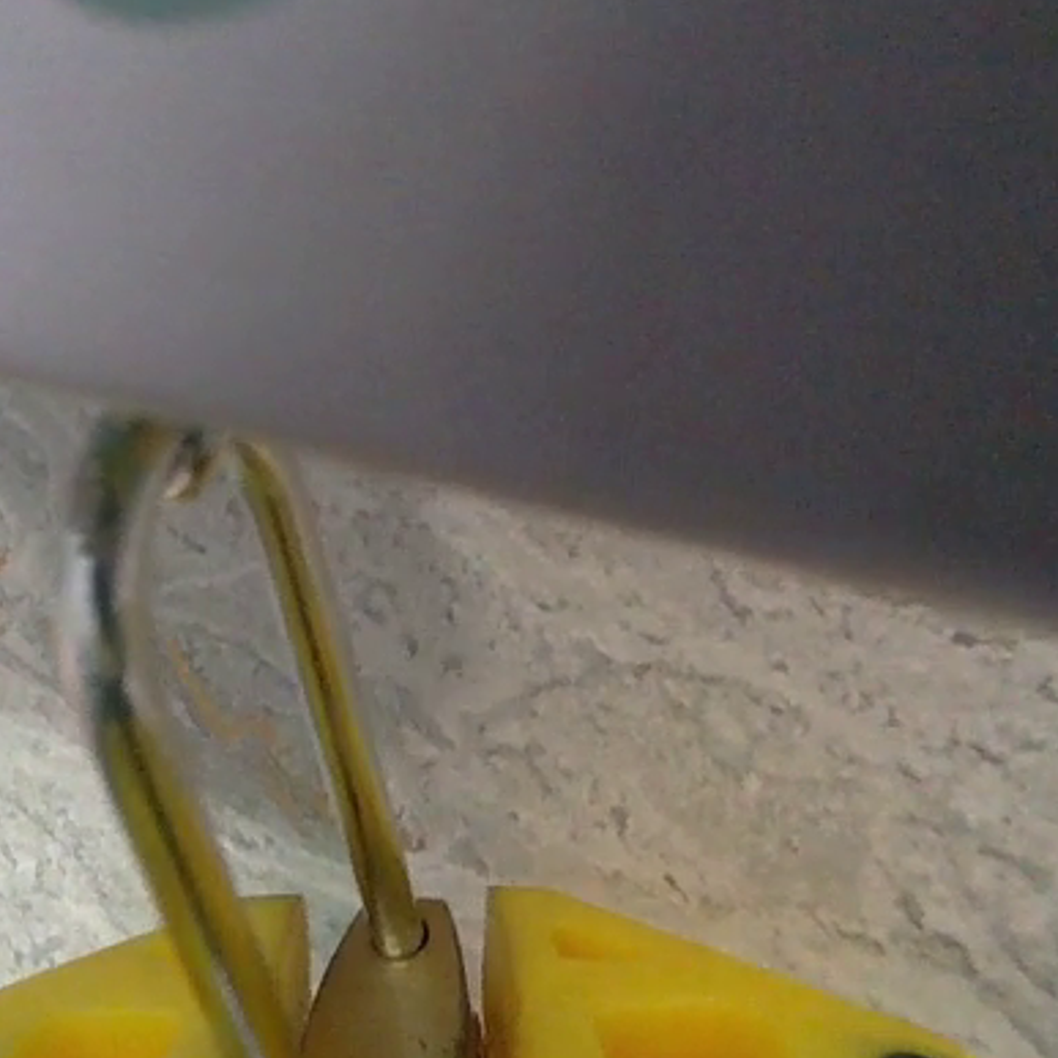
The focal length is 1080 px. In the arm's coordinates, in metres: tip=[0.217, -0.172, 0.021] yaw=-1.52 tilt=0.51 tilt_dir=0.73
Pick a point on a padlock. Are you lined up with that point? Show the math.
Padlock: pixel (389, 1004)
Spot straight below the gripper: (392, 957)
Error right in the picture ≈ 0.003 m
Error up in the picture ≈ 0.001 m
Picture right, in the arm's axes = (cos(yaw), sin(yaw)) = (cos(-1.52), sin(-1.52)) = (0.051, -0.999)
Picture up, in the arm's axes = (-sin(yaw), cos(yaw)) = (0.999, 0.051)
Move = error right × picture right + error up × picture up = 0.003 × (0.051, -0.999) + 0.001 × (0.999, 0.051) = (0.001, -0.003) m
New position = tip + move = (0.217, -0.172) + (0.001, -0.003) = (0.218, -0.175) m
Length of the move = √(0.001² + (-0.003)²) = 0.003 m
Lined up (within 0.02 m)? 0.003 < 0.02, so yes
